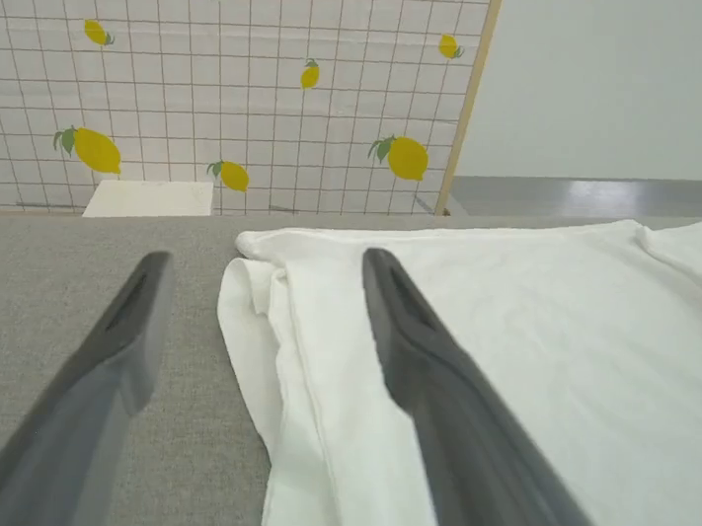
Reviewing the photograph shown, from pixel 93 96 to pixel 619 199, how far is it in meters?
1.306

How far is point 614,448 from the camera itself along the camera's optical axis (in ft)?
0.922

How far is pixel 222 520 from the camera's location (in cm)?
21.5

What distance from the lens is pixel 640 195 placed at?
55.75 inches

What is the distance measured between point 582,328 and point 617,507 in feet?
0.418

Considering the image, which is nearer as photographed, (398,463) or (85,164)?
(398,463)

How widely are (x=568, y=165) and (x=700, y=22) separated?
38.0 centimetres

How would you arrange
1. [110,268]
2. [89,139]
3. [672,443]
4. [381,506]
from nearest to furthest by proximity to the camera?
[381,506] → [672,443] → [110,268] → [89,139]

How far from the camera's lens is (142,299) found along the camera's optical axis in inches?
3.50

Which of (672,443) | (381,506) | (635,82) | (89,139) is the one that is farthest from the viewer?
(635,82)

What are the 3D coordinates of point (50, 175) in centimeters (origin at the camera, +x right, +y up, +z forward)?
(-57.4, 16.9, 83.2)

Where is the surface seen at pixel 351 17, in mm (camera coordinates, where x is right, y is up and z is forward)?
(2, 406, 788)

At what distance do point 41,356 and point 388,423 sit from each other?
203 millimetres

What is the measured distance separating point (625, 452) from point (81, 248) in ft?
1.229

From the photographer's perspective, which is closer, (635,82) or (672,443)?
(672,443)

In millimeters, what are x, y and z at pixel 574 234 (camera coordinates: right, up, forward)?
(193, 27, 471)

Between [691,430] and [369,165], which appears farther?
[369,165]

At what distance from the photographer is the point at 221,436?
0.245 meters

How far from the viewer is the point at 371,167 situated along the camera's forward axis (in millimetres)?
967

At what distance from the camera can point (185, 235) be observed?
39.1 cm

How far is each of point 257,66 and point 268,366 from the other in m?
0.659

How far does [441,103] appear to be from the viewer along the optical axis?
917 mm

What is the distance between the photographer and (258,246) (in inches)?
14.78
